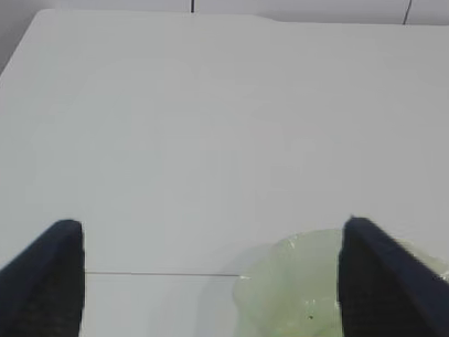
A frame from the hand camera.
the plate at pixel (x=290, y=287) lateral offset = right 73 millimeters
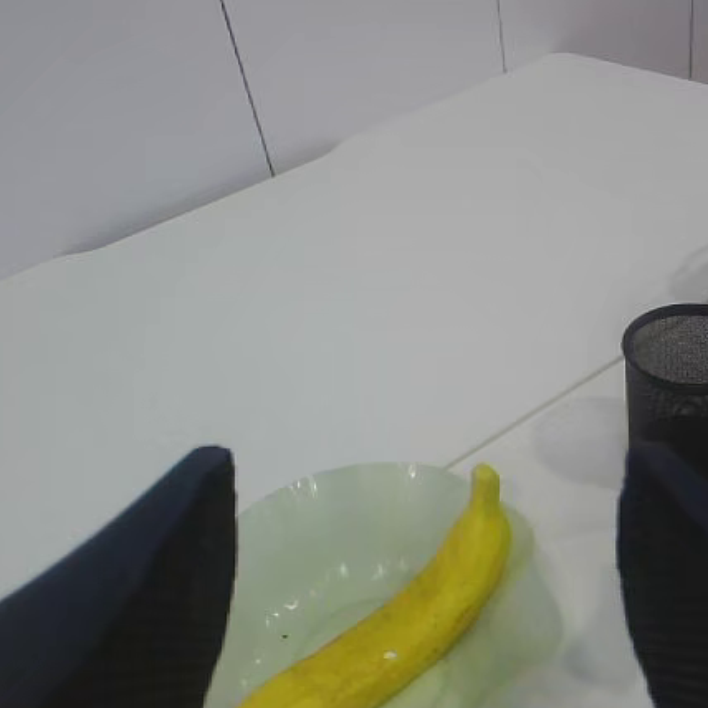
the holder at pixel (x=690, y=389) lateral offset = right 157 millimeters
